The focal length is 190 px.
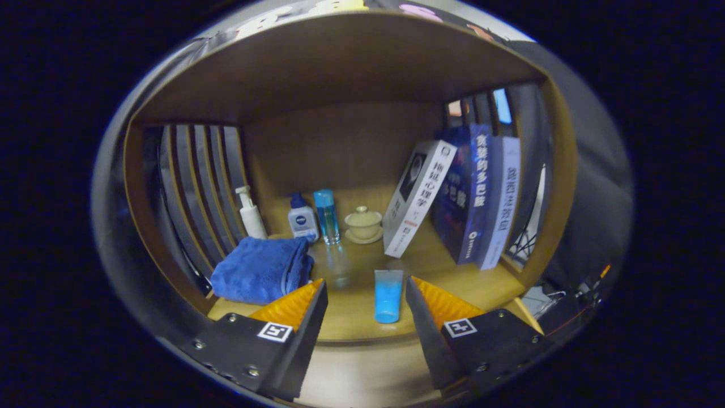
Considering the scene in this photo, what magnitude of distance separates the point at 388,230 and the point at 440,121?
1.127 ft

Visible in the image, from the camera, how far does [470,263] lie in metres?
0.29

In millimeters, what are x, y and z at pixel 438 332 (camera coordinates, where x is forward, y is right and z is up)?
(65, 34, -66)

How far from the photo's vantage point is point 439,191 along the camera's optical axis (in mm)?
375

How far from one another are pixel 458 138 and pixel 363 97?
23.3 cm

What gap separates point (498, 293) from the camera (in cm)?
20.3

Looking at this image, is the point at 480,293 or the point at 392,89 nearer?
the point at 480,293

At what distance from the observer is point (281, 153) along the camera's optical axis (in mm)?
398

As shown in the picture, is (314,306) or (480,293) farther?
(480,293)

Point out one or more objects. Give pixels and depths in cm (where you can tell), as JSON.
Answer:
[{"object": "matching saucer", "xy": [372, 239], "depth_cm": 38.8}, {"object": "tall clear blue bottle", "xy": [327, 216]}, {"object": "thick dark blue book", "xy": [467, 195], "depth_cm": 25.1}, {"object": "folded blue towel", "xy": [263, 270], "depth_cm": 23.9}, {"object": "wooden worktop", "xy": [350, 317], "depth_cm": 21.5}, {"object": "light blue translucent tube", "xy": [389, 295], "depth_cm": 21.8}]

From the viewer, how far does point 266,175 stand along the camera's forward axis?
0.41 m

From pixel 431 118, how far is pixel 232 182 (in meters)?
0.51

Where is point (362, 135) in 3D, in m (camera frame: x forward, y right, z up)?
(0.400, -0.011, 0.205)

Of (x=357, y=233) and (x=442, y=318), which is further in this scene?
(x=357, y=233)

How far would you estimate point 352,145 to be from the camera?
16.09 inches

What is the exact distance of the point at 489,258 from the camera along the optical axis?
0.25 metres

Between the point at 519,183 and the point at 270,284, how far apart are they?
399 millimetres

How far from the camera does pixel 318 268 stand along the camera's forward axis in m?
0.33
